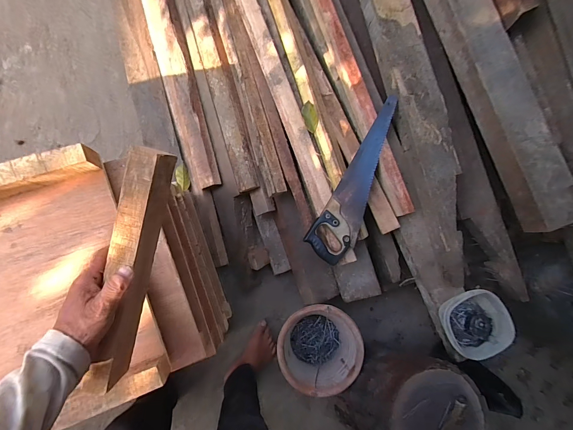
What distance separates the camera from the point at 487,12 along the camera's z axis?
0.819m

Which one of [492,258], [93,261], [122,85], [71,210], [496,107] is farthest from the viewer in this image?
[122,85]

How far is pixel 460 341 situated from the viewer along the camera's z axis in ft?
2.806

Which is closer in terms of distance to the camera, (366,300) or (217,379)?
(217,379)

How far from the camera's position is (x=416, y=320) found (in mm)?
1104

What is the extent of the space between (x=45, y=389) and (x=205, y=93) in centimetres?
87.0

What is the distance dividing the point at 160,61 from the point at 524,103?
110.2 centimetres

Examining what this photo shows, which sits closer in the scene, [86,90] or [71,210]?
[71,210]

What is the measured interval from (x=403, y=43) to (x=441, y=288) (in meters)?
0.712

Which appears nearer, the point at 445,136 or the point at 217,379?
the point at 445,136

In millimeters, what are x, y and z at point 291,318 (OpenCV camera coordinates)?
(16, 318, 939)

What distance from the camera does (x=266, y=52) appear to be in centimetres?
88.5

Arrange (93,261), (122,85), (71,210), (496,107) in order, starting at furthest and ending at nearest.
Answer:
(122,85), (496,107), (71,210), (93,261)

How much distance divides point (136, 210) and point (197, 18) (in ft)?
2.815

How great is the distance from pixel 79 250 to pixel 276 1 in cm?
85.1

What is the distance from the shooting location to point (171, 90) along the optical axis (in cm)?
100.7

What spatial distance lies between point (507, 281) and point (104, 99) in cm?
149.3

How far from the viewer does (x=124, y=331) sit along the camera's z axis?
16.59 inches

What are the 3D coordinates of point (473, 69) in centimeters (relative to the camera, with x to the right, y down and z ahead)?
(49.9, -38.7, 81.5)

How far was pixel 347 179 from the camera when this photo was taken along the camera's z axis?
0.846 m

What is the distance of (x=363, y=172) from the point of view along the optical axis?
849 mm

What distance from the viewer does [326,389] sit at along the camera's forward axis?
0.896 m

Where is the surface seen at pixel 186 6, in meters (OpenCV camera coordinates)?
(-0.322, -0.672, 0.983)
